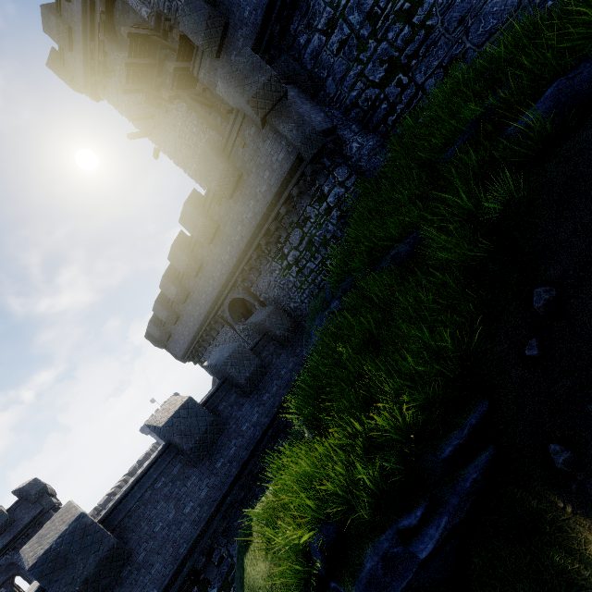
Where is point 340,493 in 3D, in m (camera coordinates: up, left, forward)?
(-2.98, -0.68, 4.47)

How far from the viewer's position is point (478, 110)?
6.05 m

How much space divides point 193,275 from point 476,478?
15.4 m

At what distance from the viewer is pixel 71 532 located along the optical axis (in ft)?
24.8

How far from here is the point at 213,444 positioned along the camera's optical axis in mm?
10398

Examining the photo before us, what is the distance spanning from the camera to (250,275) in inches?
611

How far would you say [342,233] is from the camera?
35.0ft

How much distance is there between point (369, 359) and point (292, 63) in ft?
38.2

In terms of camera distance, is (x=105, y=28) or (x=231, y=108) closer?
(x=231, y=108)

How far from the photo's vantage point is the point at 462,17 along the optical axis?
898 cm

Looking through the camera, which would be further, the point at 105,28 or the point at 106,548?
the point at 105,28

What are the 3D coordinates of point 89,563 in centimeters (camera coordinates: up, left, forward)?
(-671, 518, 742)

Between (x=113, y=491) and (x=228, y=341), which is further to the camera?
(x=113, y=491)

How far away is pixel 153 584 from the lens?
814cm

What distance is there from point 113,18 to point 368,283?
72.9 feet

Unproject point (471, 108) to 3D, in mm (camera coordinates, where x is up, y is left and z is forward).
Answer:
(3762, -3521, 5945)

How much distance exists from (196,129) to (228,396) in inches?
608

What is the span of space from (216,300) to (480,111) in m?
14.7

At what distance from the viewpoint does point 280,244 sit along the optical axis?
13.4m

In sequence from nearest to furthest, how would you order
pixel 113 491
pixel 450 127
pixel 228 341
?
1. pixel 450 127
2. pixel 228 341
3. pixel 113 491

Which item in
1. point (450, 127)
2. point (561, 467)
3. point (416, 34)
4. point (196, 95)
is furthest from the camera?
point (196, 95)

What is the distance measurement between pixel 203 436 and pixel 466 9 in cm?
1583

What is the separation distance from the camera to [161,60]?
16.1 m
